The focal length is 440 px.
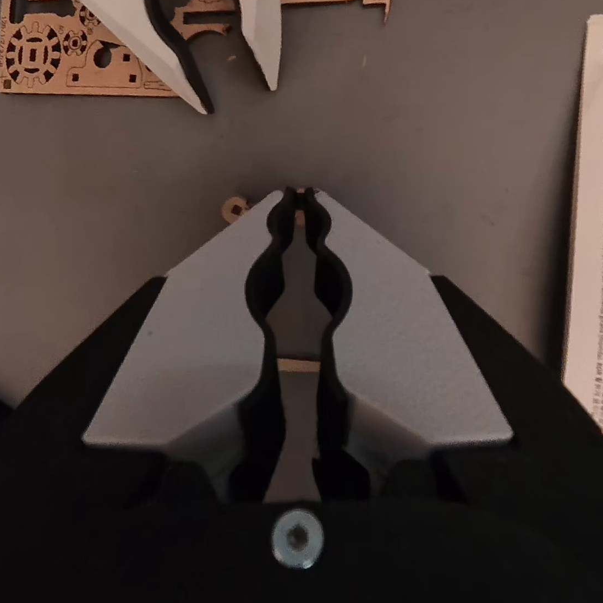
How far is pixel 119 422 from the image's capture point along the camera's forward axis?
2.80 inches

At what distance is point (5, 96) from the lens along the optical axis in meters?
0.20

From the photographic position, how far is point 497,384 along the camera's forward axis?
0.07m

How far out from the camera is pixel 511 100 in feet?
0.46

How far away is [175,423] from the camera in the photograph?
7.1 cm

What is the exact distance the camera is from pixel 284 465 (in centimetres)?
16.8

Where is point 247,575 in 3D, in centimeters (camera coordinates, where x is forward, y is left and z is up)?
(5.3, 0.6, -2.8)

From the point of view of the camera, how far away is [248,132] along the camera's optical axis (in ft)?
0.55

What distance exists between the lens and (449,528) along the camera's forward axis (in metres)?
0.06

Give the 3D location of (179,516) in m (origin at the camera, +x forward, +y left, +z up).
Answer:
(0.057, 0.014, -0.024)

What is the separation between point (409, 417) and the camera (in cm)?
7.1
